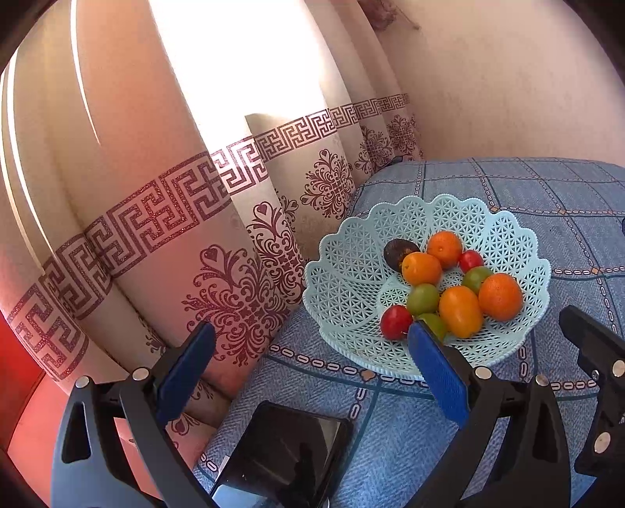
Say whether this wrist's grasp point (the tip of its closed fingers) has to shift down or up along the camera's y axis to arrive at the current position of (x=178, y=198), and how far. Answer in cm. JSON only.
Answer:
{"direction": "up", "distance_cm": 7.8}

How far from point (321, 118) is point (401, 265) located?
0.31 meters

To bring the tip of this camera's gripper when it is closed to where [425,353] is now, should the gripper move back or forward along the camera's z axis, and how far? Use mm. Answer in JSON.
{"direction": "back", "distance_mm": 42}

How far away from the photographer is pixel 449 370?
68 millimetres

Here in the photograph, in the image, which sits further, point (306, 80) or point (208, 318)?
point (306, 80)

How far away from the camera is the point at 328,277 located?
0.755 feet

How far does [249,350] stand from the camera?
0.22 m

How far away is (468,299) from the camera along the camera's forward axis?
151 mm

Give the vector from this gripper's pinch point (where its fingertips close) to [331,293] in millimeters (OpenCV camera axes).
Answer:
(20, 0, 89)

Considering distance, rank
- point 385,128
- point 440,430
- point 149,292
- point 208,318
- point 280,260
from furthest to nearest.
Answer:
point 385,128, point 280,260, point 208,318, point 149,292, point 440,430

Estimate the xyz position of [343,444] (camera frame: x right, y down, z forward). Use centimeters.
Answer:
(2.4, 13.1, 12.8)

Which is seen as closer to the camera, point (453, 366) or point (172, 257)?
point (453, 366)

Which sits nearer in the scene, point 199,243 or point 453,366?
point 453,366

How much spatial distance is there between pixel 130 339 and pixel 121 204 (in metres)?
0.10

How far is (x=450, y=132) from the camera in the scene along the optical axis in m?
0.88

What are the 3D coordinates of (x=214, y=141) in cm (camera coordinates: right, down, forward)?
(-9.3, -11.2, 20.3)

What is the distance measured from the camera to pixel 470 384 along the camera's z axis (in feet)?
0.20

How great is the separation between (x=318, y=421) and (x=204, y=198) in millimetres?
186

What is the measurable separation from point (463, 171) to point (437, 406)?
437 mm

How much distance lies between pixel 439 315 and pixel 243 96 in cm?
41.3

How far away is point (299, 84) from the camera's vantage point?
1.151ft

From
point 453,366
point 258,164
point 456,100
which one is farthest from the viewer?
point 456,100

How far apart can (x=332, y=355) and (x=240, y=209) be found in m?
0.17

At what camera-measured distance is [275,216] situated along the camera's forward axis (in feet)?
0.84

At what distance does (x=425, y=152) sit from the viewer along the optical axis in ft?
3.33

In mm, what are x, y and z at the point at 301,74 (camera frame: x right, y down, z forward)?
(-14, -333, 349)

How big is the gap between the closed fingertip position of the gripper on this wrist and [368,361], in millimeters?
45
